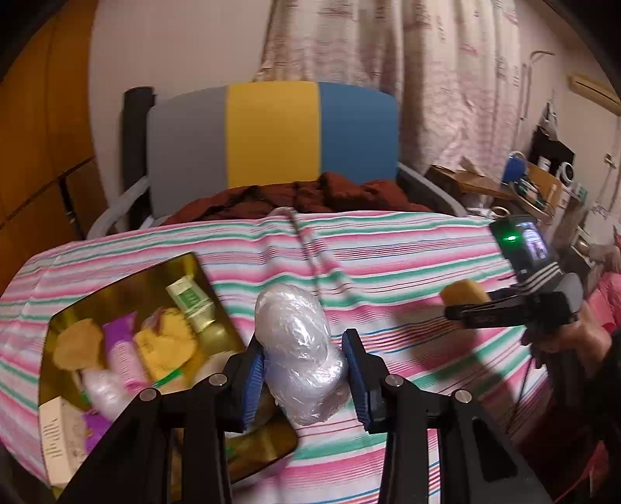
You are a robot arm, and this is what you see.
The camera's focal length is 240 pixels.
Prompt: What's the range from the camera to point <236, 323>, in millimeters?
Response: 285mm

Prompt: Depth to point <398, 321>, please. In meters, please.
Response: 0.296m

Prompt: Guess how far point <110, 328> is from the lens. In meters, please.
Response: 0.222m

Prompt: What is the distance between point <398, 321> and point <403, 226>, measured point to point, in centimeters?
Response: 27.6cm

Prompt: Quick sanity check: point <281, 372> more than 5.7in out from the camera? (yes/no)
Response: no

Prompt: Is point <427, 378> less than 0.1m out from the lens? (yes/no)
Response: no

